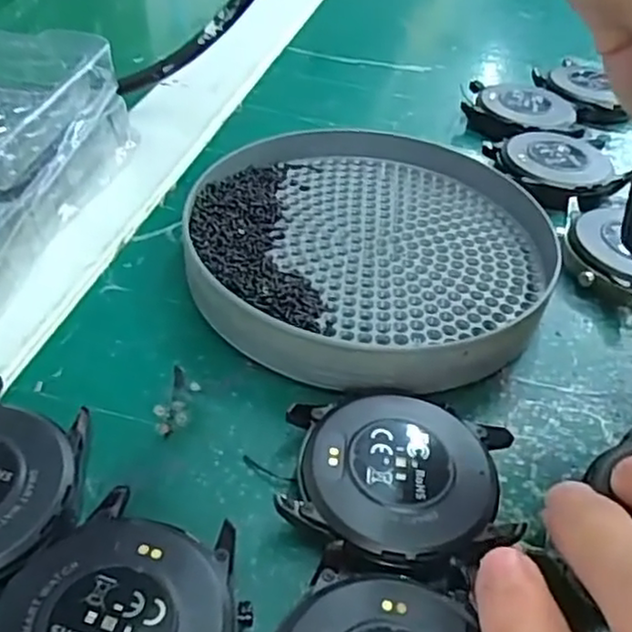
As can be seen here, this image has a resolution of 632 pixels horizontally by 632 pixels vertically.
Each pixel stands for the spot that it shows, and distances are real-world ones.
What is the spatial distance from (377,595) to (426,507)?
0.074 ft

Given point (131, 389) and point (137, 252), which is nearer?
point (131, 389)

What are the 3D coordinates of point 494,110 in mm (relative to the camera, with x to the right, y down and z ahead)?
(78, -90, 296)

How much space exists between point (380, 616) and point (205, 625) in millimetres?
33

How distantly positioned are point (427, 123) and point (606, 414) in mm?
171

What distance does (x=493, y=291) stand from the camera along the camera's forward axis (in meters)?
0.205

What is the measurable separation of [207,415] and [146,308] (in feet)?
0.151

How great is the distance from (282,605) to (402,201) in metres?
0.146

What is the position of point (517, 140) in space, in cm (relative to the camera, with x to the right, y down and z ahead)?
(8.1, -7.1, 27.3)

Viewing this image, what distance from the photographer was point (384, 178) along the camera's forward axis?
9.87 inches

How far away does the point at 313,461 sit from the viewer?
0.154 m

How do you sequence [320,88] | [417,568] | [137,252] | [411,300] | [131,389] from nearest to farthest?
[417,568] → [131,389] → [411,300] → [137,252] → [320,88]

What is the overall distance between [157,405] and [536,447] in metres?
0.098

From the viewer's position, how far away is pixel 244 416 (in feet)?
0.570

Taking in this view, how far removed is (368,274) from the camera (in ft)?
0.681

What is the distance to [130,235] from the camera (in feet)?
0.741

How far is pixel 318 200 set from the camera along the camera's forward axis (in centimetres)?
23.5

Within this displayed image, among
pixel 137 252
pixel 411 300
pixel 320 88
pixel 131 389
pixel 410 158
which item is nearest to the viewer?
pixel 131 389

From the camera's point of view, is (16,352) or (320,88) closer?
(16,352)

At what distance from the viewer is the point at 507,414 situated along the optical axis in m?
0.181

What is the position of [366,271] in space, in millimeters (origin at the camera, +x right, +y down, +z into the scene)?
(16, -14, 208)

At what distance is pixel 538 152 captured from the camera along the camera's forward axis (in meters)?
0.266

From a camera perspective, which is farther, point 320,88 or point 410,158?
point 320,88
